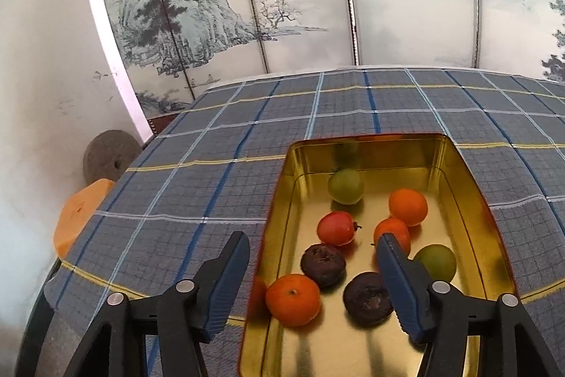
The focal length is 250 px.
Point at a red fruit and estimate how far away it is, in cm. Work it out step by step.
Position in the image: (336, 228)
Endpoints: (322, 242), (351, 217)
Size in pixels = sqrt((351 - 322)^2 + (242 - 217)^2) = 38 px
Real size: about 3.3 cm
Distance = focal length * real size / size in pixels = 250 * 3.3 / 38 = 21.7 cm
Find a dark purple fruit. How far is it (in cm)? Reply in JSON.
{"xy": [366, 299], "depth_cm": 15.1}
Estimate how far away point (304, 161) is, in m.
0.282
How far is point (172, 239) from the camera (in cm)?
25.0
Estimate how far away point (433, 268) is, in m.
0.157
